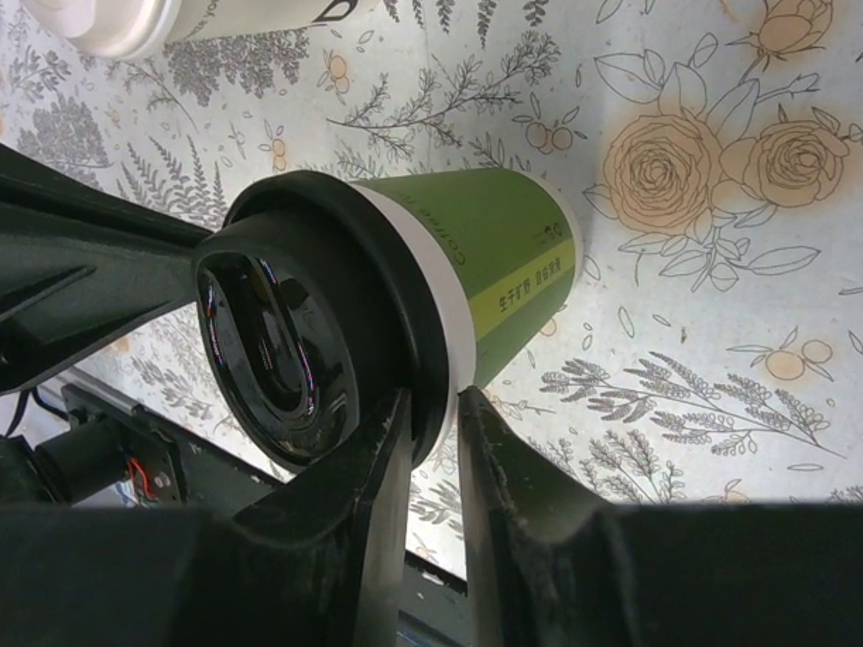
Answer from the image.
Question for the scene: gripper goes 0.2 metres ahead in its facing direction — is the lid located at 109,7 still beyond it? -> nope
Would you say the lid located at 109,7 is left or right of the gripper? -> left
